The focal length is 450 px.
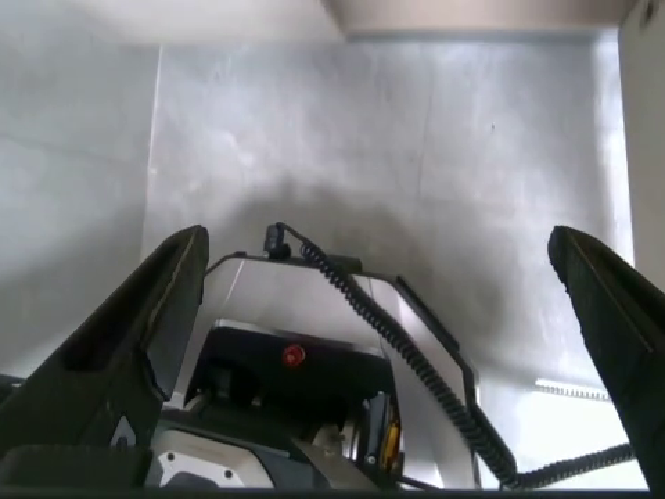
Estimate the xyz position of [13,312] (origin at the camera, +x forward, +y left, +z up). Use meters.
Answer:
(0.728, 0.504, -0.100)

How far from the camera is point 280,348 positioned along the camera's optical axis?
609 mm

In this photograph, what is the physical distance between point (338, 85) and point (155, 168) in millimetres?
420

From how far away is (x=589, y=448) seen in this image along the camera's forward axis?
0.71m

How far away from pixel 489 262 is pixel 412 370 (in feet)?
0.95

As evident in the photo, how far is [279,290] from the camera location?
23.86 inches

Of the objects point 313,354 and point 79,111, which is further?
point 79,111

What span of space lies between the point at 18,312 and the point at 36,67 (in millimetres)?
386

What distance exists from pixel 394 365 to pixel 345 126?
0.46 meters

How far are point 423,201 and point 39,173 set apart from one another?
632 mm

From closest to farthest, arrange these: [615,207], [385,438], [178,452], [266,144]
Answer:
[178,452] → [385,438] → [615,207] → [266,144]

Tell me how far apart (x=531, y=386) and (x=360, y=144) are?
0.51m

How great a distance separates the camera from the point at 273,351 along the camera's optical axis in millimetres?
612

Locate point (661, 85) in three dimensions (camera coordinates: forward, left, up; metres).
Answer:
(0.454, -0.342, 0.171)

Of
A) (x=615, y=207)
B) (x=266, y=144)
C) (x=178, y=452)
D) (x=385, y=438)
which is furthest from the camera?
(x=266, y=144)

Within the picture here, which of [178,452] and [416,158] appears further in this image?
[416,158]

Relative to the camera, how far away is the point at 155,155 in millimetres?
954

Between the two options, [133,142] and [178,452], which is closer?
[178,452]

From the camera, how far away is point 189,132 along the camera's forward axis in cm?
93.0

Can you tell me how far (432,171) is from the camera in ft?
2.57

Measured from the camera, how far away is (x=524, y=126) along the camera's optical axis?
737mm

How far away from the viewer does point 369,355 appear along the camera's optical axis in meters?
0.57

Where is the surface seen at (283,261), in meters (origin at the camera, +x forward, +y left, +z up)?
(0.608, 0.065, -0.016)
